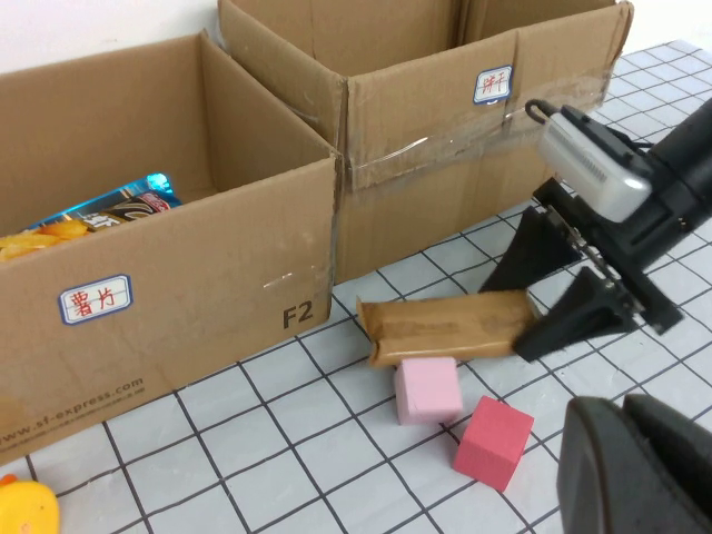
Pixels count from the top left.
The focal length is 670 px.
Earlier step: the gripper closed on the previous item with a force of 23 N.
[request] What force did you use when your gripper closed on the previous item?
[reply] 23 N
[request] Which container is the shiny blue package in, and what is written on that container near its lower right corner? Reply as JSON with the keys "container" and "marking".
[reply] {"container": "cardboard box", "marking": "F2"}
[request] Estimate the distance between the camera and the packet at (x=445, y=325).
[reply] 46.0 cm
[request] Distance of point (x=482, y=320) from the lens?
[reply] 46.1 cm
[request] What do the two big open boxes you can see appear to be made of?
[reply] Brown corrugated cardboard
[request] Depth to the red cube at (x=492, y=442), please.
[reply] 40.2 cm
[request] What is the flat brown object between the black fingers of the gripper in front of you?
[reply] It is a brown packet with a crimped end.
